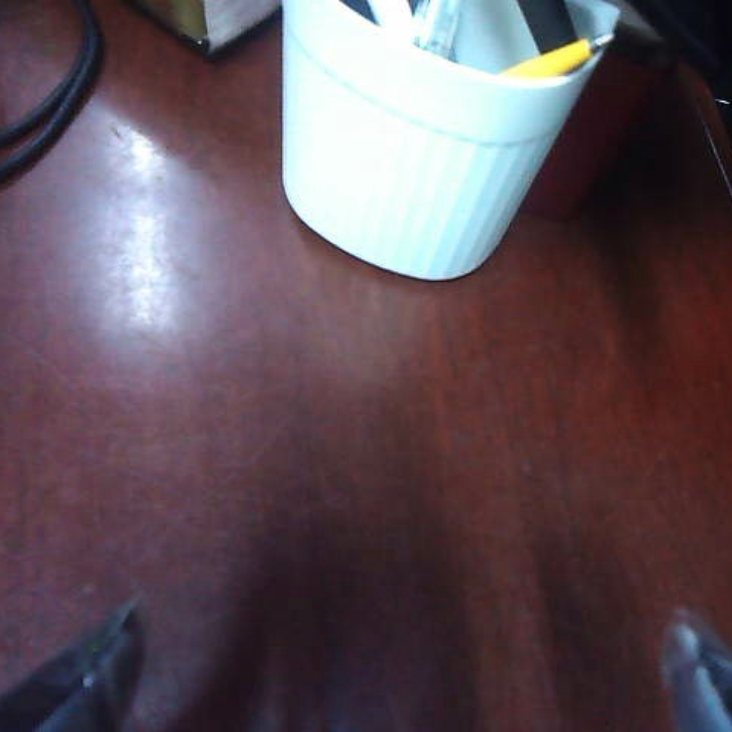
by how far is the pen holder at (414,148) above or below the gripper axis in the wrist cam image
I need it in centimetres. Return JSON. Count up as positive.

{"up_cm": 5.8}

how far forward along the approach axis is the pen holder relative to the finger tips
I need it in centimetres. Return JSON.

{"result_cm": 12.1}

